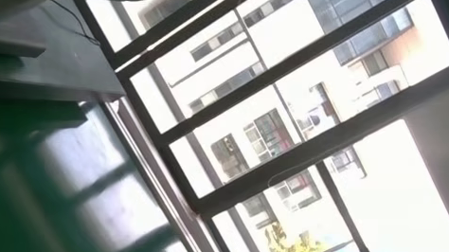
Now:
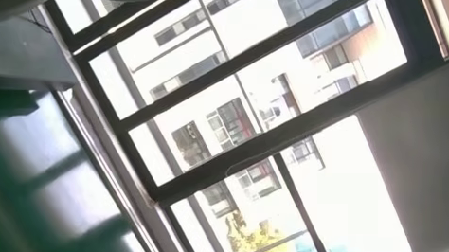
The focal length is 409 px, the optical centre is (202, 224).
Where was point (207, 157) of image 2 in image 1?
[246, 169]
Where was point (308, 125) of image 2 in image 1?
[349, 133]
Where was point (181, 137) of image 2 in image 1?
[219, 150]
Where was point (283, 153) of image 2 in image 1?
[325, 161]
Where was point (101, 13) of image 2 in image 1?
[140, 32]
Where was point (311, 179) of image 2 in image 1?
[355, 187]
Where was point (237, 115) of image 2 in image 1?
[274, 126]
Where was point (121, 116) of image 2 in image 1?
[161, 130]
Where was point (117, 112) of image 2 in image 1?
[158, 126]
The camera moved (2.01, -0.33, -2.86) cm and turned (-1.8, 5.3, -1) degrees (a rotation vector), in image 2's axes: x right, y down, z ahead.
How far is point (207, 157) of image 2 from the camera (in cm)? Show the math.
Match in image 1: (246, 169)
Lens distortion: small
Corrected for the turn = (246, 169) rotated by (1.8, -5.3, 1) degrees = (209, 157)
Parallax in x = 209 − 207 = 2 px, too small to triangulate
Depth ≈ 343.7 cm
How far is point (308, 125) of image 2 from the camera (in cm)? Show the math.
Match in image 1: (349, 133)
Lens distortion: small
Corrected for the turn = (349, 133) rotated by (1.8, -5.3, 1) degrees = (310, 124)
Parallax in x = 310 − 308 = 2 px, too small to triangulate
Depth ≈ 314.6 cm
